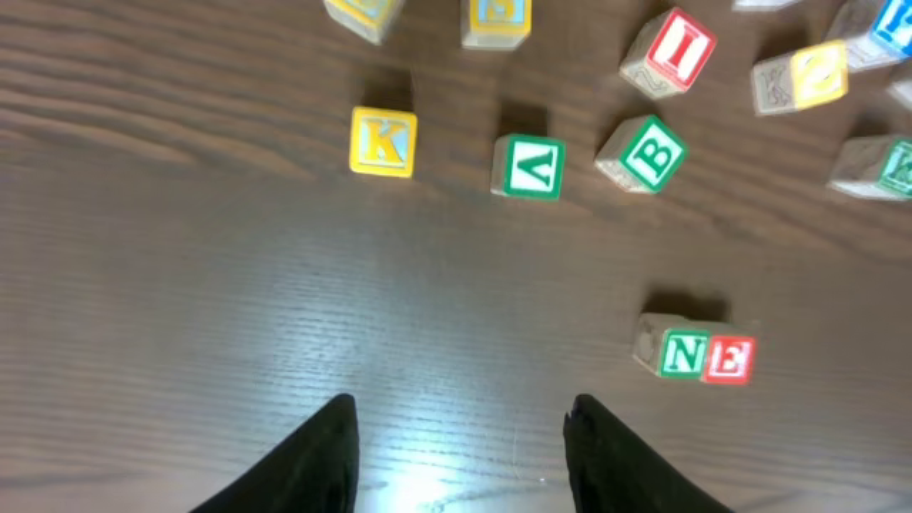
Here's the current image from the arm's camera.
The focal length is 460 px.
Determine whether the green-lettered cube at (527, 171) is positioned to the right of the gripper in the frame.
yes
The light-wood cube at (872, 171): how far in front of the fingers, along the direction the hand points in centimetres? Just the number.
19.3
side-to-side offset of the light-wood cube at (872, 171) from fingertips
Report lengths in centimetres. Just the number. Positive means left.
-24.3
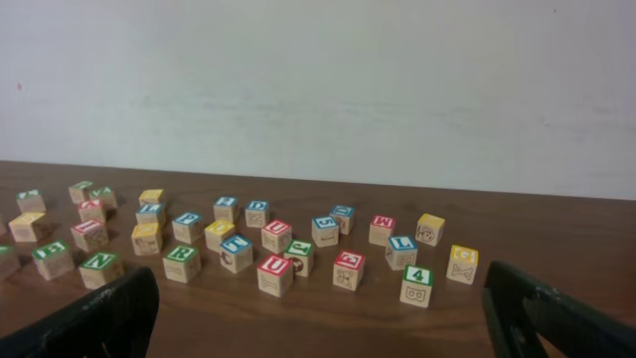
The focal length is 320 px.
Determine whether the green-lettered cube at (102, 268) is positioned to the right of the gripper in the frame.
no
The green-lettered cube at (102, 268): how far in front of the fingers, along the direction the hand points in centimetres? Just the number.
20.8
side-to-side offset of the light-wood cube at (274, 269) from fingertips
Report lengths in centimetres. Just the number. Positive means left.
+4.6
